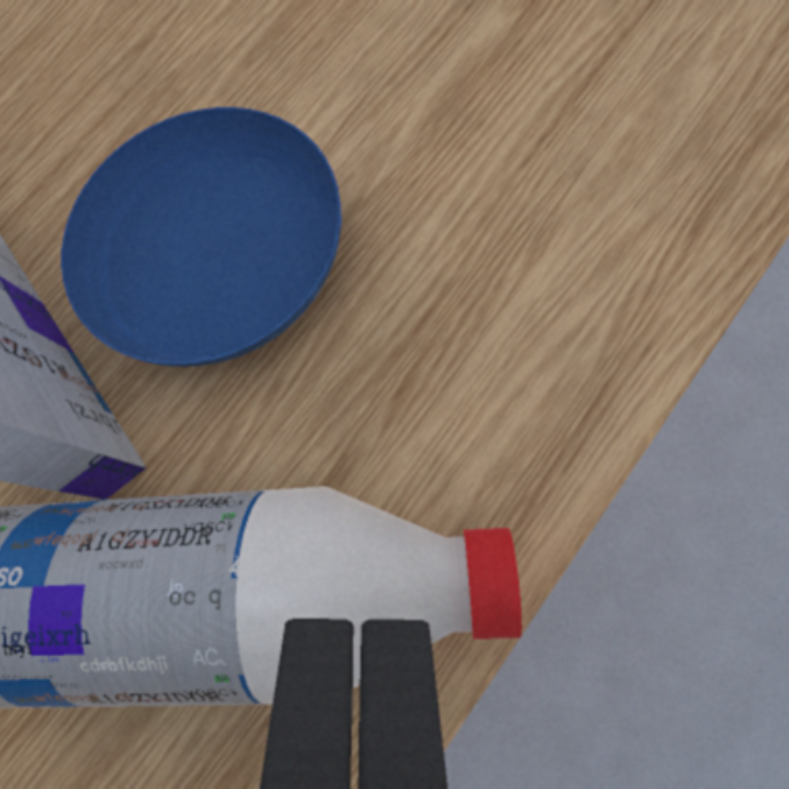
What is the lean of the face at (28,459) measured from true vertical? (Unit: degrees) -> 0 degrees
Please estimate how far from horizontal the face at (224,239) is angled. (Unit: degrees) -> 0 degrees
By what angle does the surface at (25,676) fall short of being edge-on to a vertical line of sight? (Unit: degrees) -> 52 degrees
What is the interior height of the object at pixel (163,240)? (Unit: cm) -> 1.8 centimeters
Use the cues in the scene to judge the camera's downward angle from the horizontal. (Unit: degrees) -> 72 degrees
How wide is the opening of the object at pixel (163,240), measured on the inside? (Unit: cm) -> 11.2 centimeters
